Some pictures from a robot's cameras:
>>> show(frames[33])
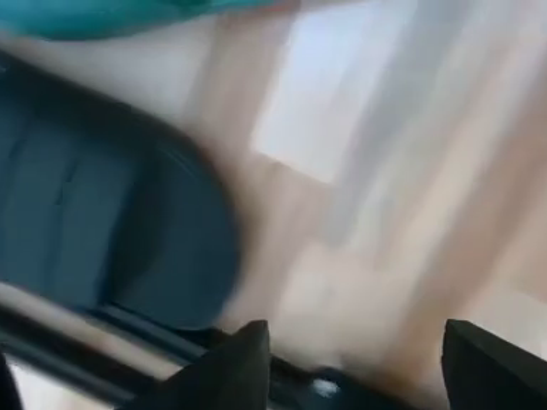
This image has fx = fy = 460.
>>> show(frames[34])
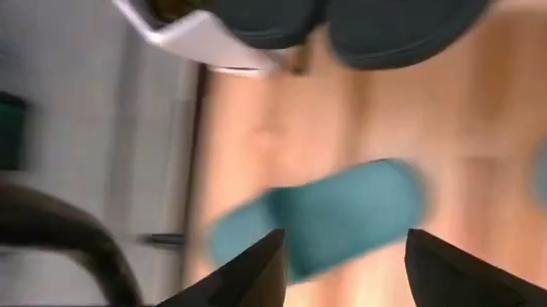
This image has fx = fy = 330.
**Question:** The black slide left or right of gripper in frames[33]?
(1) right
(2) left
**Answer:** (2) left

